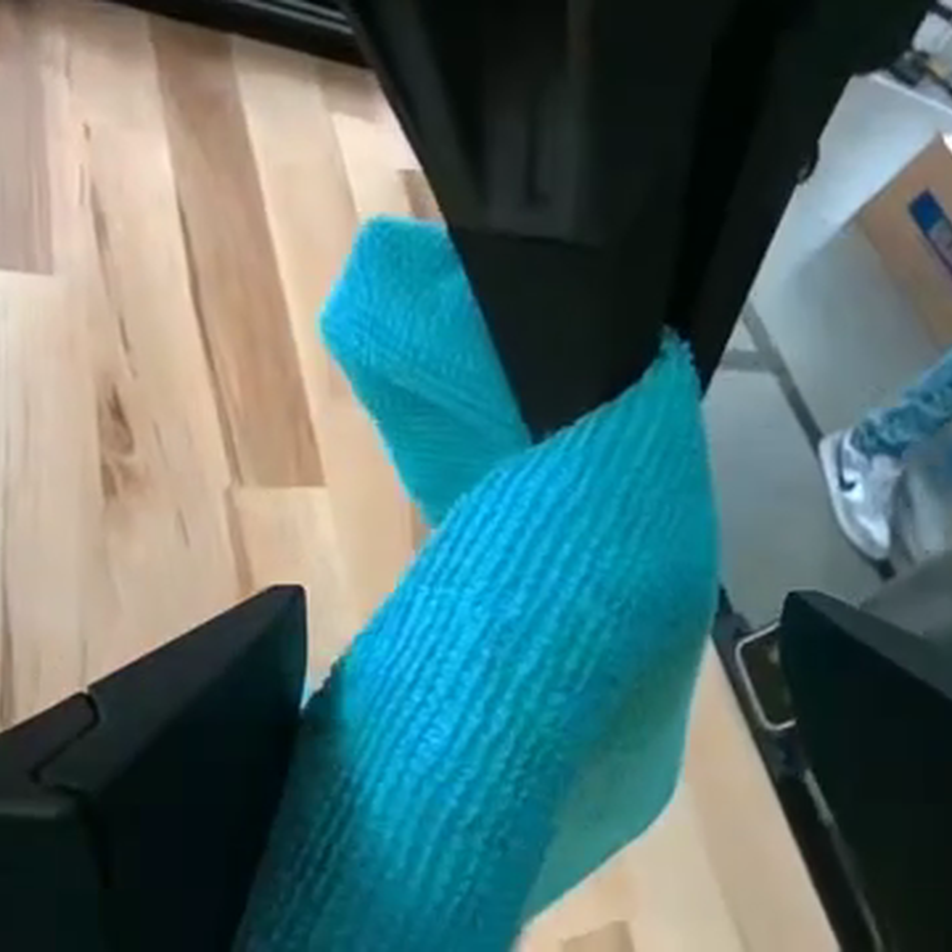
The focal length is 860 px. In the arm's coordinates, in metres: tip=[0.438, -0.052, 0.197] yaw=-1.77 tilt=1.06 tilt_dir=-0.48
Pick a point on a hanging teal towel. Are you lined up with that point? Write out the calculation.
Hanging teal towel: pixel (532, 665)
Going straight down, the gripper lands at: (563, 633)
Offset right in the image ≈ -0.014 m
Offset up in the image ≈ -0.015 m
Image right, in the arm's axes = (cos(yaw), sin(yaw)) = (cos(-1.77), sin(-1.77)) = (-0.198, -0.980)
Image up, in the arm's axes = (-sin(yaw), cos(yaw)) = (0.980, -0.198)
Move = offset right * image right + offset up * image up = -0.014 * (-0.198, -0.980) + (-0.015) * (0.980, -0.198) = (-0.012, 0.017) m
Goal = tip + move = (0.438, -0.052) + (-0.012, 0.017) = (0.426, -0.035) m
Length of the move = sqrt((-0.012)^2 + 0.017^2) = 0.021 m
Lined up (within 0.02 m)? 0.021 >= 0.02, so no
